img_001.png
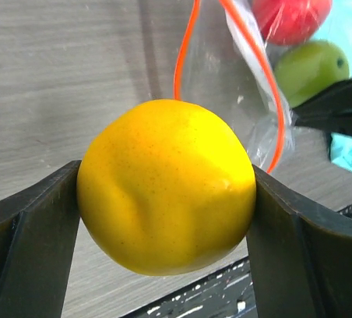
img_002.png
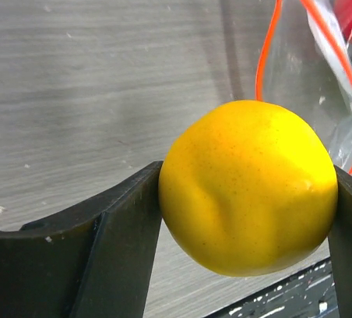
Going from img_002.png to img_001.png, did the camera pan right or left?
right
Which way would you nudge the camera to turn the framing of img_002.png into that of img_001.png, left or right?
right
